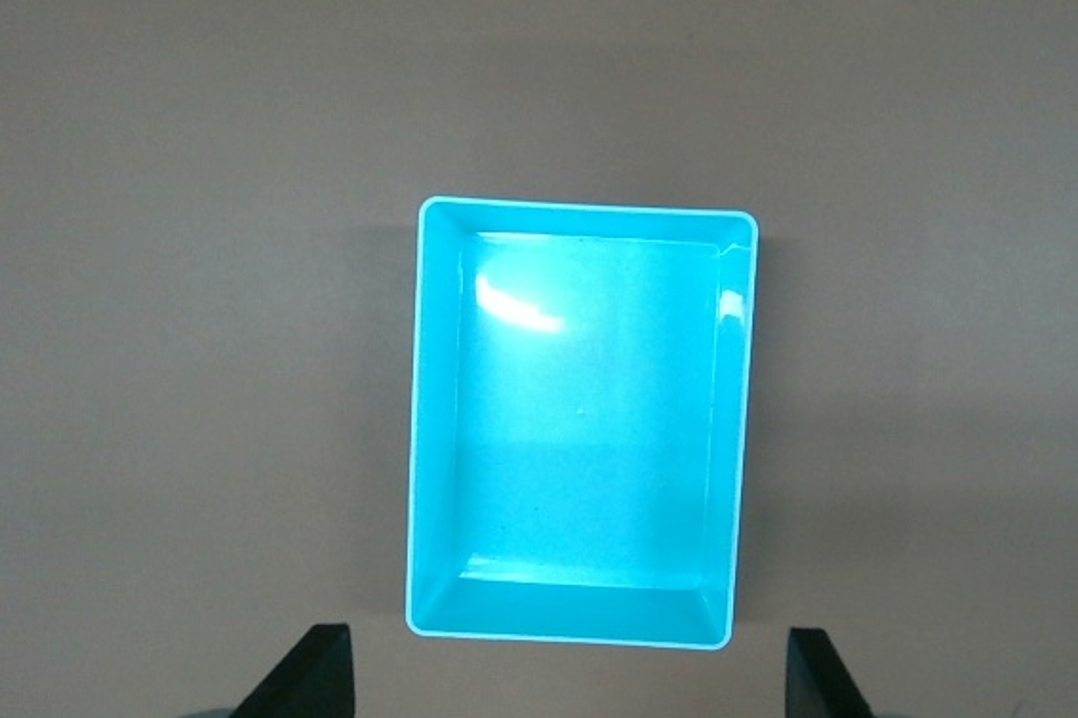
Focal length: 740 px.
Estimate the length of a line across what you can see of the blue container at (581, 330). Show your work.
True size: about 32.5 cm
Opposite edges: (568, 640), (589, 206)
Size in pixels = sqrt((589 - 568)^2 + (640 - 206)^2) = 435 px
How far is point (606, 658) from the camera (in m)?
0.65
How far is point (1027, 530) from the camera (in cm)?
64.5
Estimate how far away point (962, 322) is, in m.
0.63
